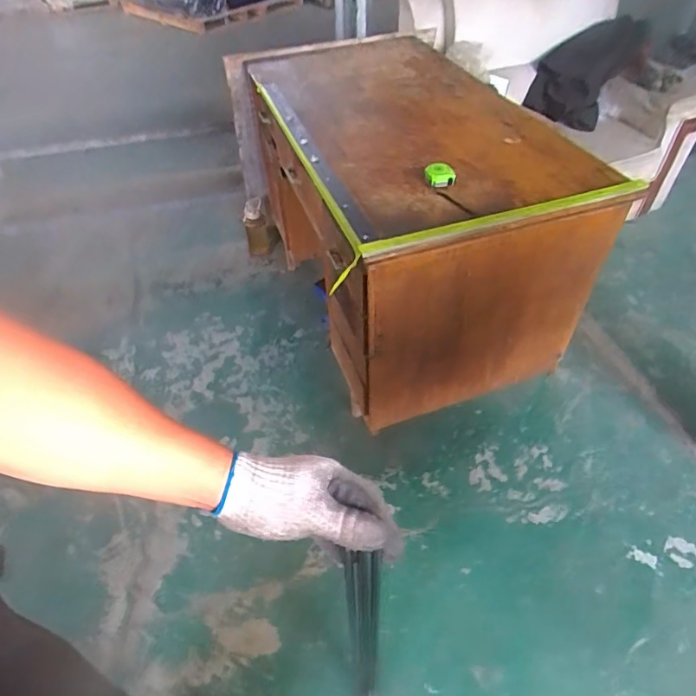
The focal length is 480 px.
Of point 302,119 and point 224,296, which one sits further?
point 224,296

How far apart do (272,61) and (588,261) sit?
4.688 ft

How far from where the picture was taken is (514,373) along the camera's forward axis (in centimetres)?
135.5

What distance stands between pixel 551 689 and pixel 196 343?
149.9 cm

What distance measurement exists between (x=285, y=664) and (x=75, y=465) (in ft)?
3.26

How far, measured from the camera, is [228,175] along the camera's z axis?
2512mm

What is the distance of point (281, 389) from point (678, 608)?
1274 millimetres

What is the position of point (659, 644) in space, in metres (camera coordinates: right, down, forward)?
(0.716, 0.682, 1.111)

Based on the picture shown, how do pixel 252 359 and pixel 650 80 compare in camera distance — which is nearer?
pixel 252 359

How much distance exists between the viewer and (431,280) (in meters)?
1.03

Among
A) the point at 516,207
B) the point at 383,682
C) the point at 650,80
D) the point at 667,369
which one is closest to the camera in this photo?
the point at 516,207

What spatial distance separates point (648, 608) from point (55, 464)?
4.449 ft

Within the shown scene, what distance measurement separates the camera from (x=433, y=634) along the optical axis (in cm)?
117.2

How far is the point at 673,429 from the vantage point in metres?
1.54

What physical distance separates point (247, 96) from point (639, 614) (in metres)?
1.96

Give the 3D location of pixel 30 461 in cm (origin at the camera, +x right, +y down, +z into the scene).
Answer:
(-23.9, 8.6, 36.4)

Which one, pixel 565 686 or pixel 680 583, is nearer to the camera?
pixel 565 686

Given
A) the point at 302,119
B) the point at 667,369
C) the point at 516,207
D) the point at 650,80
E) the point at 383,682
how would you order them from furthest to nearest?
the point at 650,80
the point at 667,369
the point at 302,119
the point at 383,682
the point at 516,207

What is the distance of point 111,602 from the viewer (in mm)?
1215

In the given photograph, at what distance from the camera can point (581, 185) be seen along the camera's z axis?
41.62 inches

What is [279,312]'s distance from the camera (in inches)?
78.43

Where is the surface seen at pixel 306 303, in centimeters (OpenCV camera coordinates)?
(-17.2, -18.7, 202.2)

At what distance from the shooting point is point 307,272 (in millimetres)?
2086
